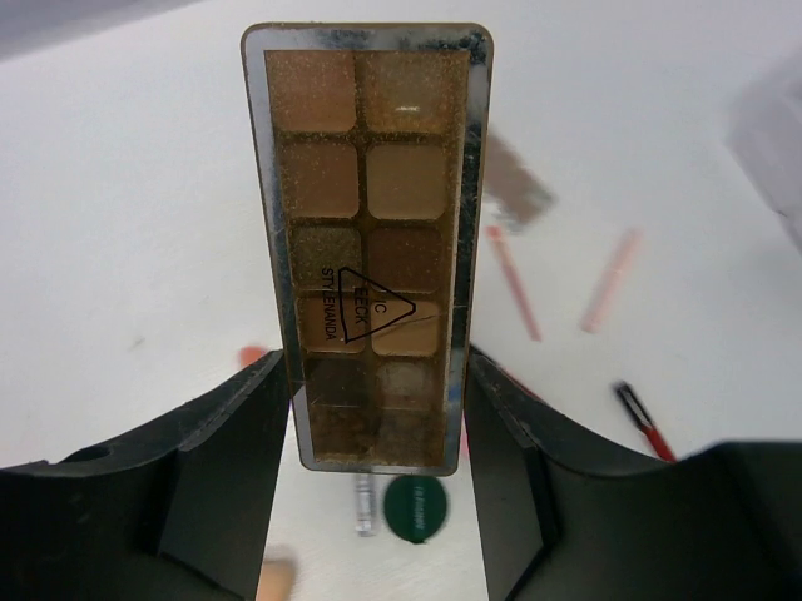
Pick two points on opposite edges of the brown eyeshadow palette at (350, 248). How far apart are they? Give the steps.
True size ≈ 5.0 cm
Edge pixels: (270, 248), (473, 249)
Apparent size = √((473 - 270)² + (249 - 248)²) = 203 px
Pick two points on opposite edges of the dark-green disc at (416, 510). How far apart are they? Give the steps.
True size ≈ 4.8 cm
Edge pixels: (384, 510), (446, 510)
Apparent size = 446 - 384 = 62 px
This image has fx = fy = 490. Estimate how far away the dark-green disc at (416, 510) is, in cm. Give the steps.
Depth = focal length · true size / apparent size = 490 · 4.8 / 62 = 37.9 cm
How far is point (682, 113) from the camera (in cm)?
46.4
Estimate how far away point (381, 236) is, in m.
0.118
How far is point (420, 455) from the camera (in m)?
0.153
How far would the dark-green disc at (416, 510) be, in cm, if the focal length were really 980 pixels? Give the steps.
Depth = focal length · true size / apparent size = 980 · 4.8 / 62 = 75.9 cm
